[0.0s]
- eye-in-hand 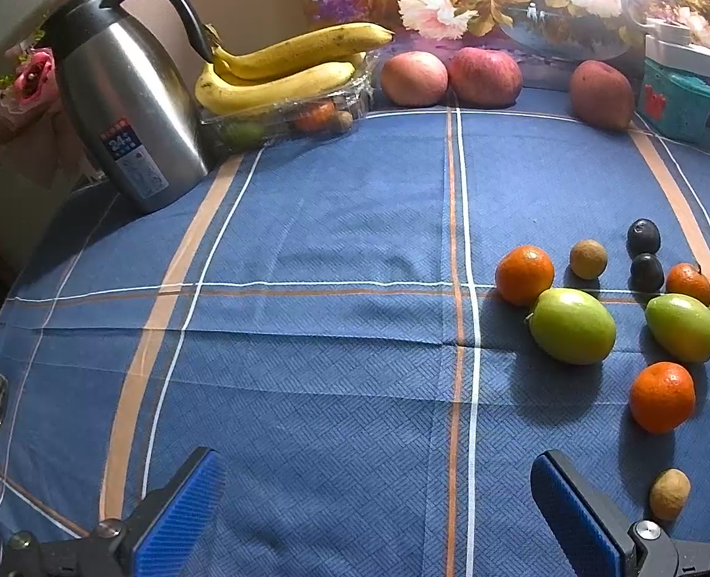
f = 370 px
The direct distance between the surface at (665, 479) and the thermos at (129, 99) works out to 19.6 inches.
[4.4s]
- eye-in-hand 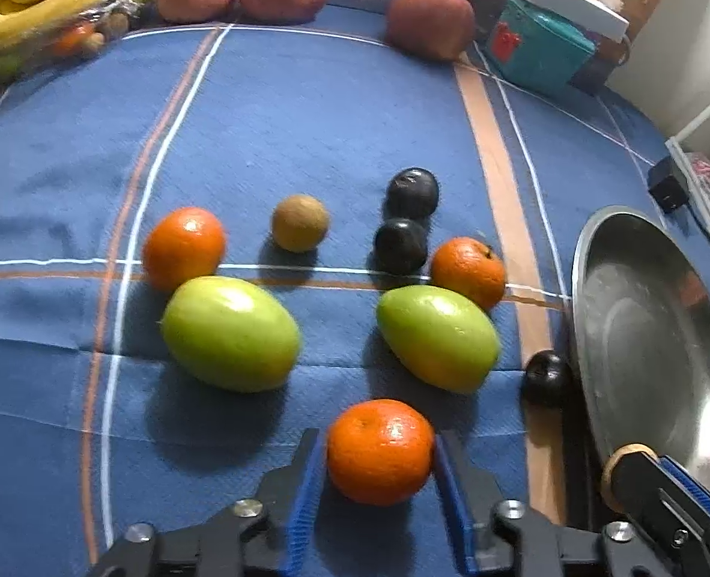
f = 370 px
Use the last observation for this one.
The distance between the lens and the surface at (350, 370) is 6.0 inches.
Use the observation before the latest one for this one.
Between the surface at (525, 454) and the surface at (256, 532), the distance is 5.9 inches.
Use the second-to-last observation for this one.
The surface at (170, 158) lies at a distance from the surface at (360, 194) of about 8.3 inches.
